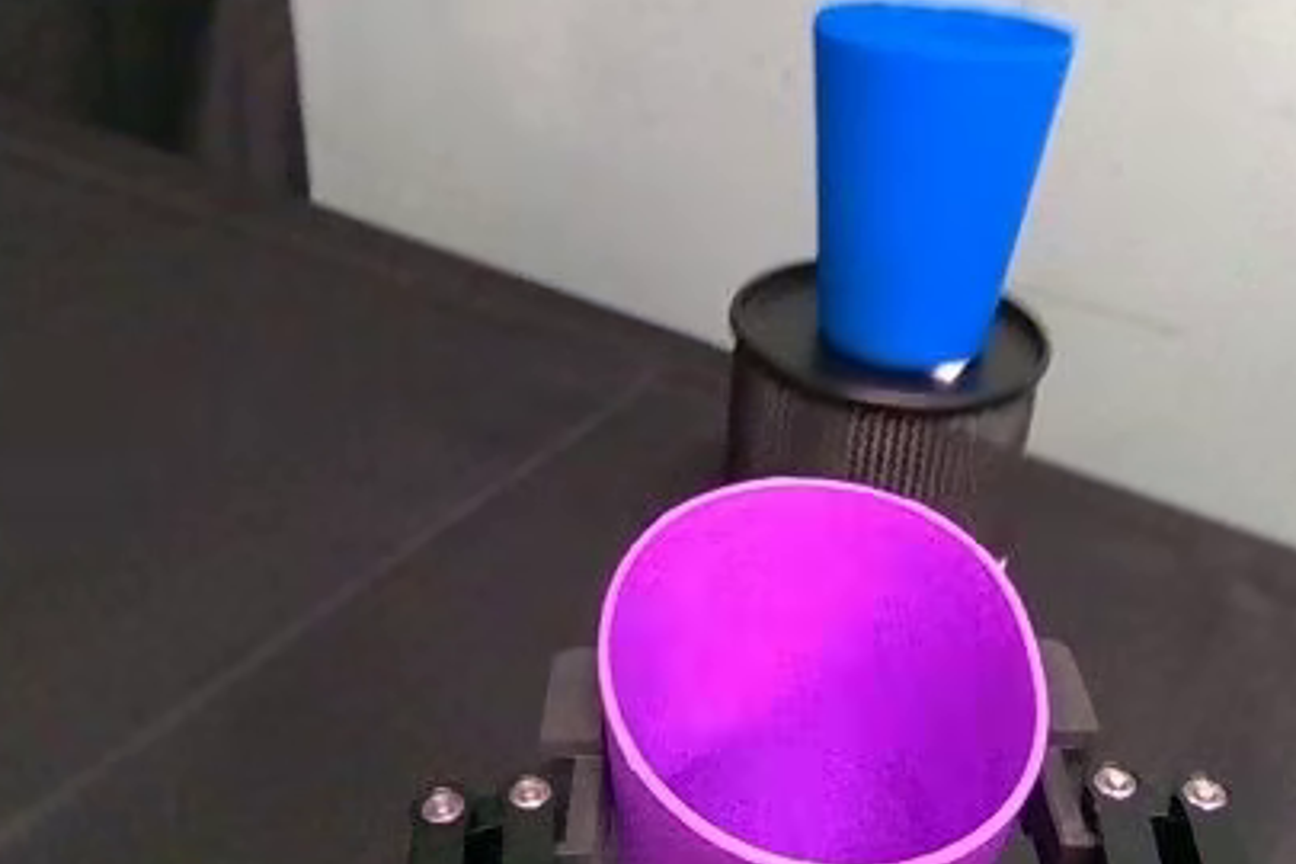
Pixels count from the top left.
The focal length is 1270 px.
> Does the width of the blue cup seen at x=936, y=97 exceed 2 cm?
yes
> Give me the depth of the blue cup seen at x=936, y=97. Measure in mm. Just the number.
279
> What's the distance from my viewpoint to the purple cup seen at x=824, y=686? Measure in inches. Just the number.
6.9
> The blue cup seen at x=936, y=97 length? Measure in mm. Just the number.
96
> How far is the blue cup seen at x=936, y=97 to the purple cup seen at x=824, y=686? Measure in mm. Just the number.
147
